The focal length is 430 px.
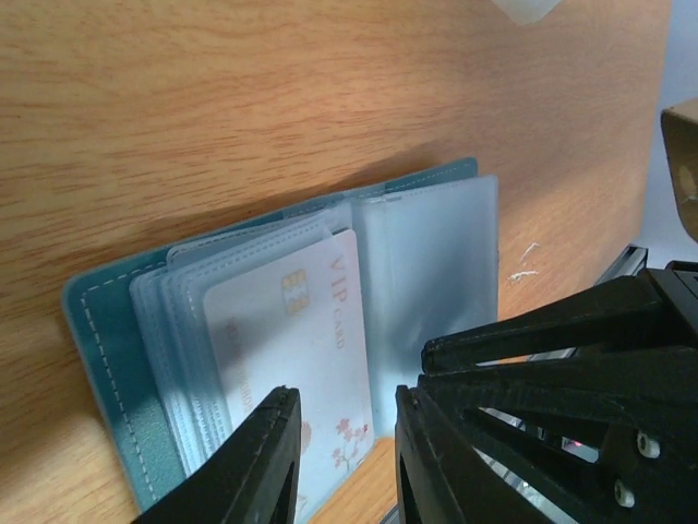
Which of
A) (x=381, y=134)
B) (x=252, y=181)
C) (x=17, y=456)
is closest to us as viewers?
(x=17, y=456)

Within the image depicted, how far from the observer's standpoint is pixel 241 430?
0.07 metres

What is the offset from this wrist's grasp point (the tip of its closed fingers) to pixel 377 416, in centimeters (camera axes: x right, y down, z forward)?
(1.2, 2.5, 6.5)

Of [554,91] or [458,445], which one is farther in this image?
[554,91]

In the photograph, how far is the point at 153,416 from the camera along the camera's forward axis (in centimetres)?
10.0

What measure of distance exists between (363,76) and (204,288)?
0.09 metres

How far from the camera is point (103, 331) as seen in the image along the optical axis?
0.09 metres

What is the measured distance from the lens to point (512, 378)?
12.5cm

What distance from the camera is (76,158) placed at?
8.6 cm

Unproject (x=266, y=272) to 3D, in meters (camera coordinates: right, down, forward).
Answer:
(-0.020, 0.003, 0.108)

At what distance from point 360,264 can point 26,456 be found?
0.318 feet

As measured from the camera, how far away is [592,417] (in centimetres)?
11.2

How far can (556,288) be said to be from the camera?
329 mm

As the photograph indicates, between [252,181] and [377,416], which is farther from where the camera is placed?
[377,416]

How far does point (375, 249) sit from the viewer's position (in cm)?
14.2

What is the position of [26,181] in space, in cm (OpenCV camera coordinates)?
(-6.1, -1.5, 8.1)

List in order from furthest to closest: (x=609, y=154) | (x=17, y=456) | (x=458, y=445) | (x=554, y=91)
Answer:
(x=609, y=154) > (x=554, y=91) > (x=17, y=456) > (x=458, y=445)

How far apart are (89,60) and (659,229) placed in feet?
2.22

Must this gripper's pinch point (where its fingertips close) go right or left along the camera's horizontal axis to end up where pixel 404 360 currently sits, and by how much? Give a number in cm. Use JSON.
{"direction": "right", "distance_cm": 2.1}

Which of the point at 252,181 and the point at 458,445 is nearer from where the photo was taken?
the point at 458,445

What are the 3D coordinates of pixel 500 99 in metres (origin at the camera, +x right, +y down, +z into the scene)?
(0.077, -0.079, 0.211)

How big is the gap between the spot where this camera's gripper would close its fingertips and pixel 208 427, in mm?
36

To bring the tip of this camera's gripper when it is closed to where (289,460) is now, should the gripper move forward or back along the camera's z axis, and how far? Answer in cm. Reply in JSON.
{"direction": "back", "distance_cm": 1.9}

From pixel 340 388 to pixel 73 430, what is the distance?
0.07 m

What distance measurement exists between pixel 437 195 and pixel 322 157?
0.149ft

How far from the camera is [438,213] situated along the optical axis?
0.15 metres

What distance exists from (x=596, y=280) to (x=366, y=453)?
0.35 metres
